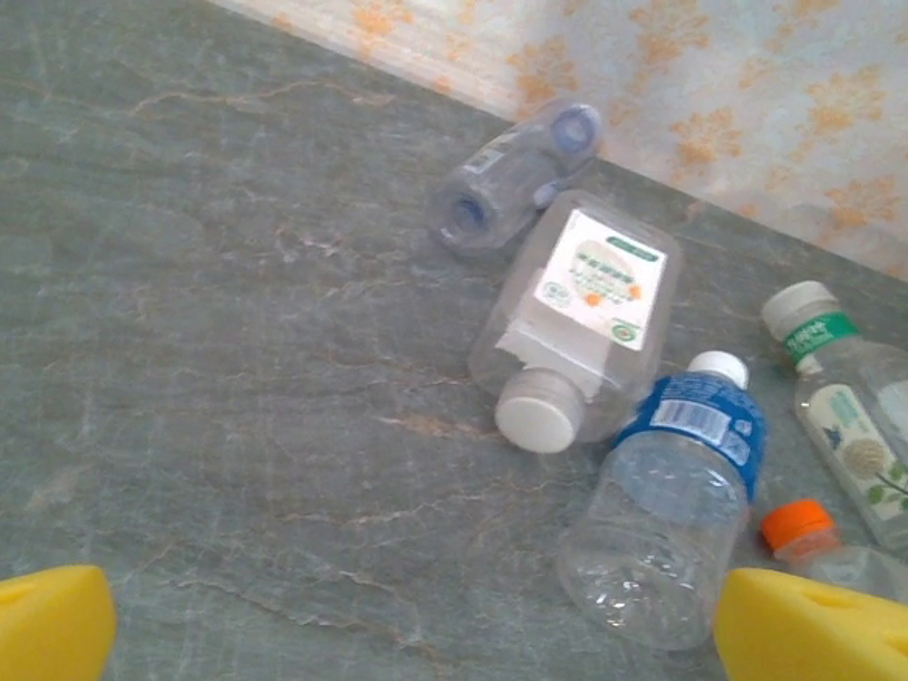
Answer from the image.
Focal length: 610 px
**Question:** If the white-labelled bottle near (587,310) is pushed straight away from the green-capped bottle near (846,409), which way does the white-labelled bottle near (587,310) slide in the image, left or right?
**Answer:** left

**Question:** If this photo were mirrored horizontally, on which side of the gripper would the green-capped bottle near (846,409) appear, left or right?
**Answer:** left

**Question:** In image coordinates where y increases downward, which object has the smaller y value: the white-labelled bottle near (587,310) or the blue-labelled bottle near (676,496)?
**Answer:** the white-labelled bottle

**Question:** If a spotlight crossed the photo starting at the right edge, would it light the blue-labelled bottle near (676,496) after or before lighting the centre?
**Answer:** before

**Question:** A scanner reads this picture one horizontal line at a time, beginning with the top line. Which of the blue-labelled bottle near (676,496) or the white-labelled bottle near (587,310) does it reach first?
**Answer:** the white-labelled bottle

